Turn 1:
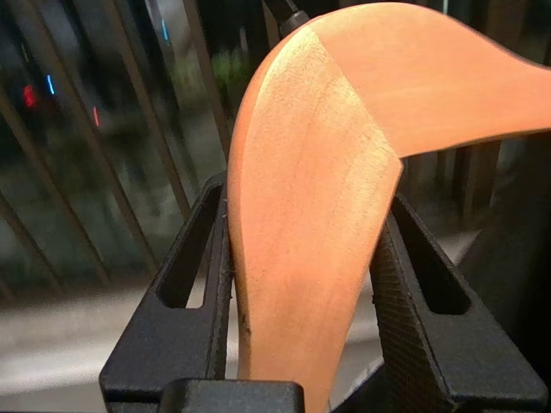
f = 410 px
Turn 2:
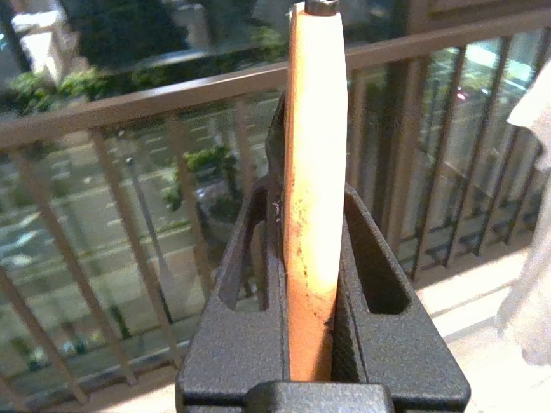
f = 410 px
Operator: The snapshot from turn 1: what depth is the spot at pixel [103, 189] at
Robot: 88.7 centimeters
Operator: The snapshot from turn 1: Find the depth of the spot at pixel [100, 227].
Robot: 94.6 centimeters
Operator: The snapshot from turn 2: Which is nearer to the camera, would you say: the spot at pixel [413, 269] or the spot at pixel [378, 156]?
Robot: the spot at pixel [378, 156]
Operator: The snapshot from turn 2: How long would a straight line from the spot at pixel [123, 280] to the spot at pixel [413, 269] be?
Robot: 86.0 centimeters
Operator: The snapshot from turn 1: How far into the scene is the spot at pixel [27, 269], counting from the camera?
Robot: 101.5 centimeters
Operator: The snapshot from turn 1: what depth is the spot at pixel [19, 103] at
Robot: 76.2 centimeters
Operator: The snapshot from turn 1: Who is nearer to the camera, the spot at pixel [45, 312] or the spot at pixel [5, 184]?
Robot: the spot at pixel [5, 184]
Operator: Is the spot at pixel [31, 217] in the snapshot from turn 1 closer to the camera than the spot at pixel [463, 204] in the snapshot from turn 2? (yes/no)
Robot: yes
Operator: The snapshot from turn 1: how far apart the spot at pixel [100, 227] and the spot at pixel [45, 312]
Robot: 31.3 centimeters
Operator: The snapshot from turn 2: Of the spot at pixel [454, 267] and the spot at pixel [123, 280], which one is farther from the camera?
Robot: the spot at pixel [454, 267]
